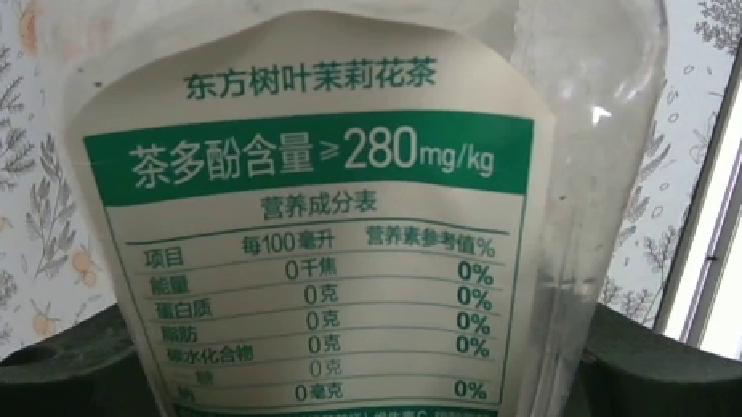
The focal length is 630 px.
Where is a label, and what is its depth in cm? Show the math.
Location: (322, 210)
Edges: (119, 279), (536, 279)
Span in the image = 536 - 119 = 417 px
True span ~ 4.3 cm
Depth = focal length * true span / span in the image = 630 * 4.3 / 417 = 6.5 cm
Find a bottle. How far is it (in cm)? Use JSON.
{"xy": [354, 26], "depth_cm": 5.5}
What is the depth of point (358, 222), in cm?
6.2
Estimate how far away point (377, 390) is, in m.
0.072
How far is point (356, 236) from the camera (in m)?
0.063
